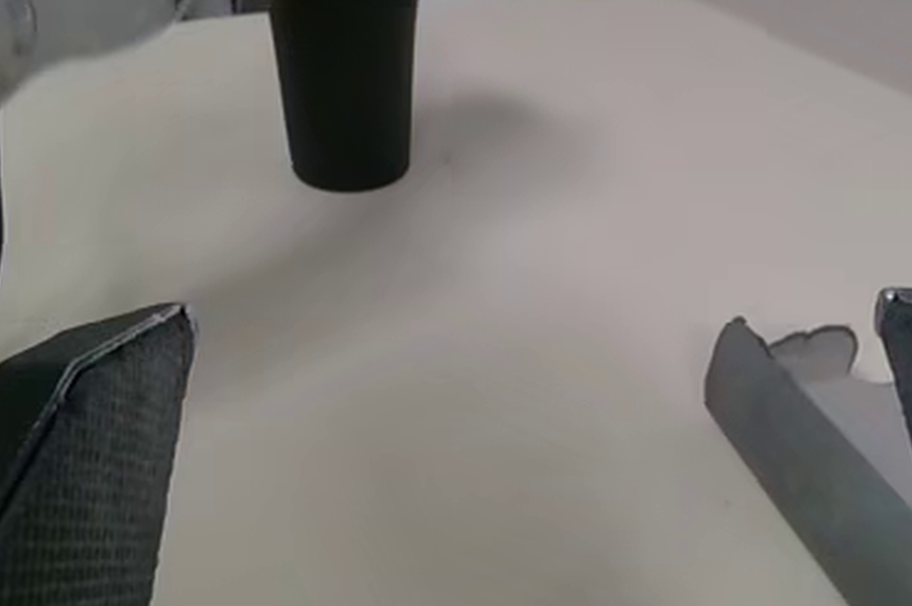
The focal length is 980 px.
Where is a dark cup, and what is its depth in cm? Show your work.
Pixel: (316, 23)
Edges: (276, 49), (413, 60)
Apparent size = sqrt((413 - 276)^2 + (60 - 49)^2) = 137 px
Actual size ≈ 6.4 cm
Distance = focal length * actual size / apparent size = 980 * 6.4 / 137 = 45.8 cm
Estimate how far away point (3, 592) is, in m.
0.06
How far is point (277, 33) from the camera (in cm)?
43.7
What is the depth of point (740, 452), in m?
0.31
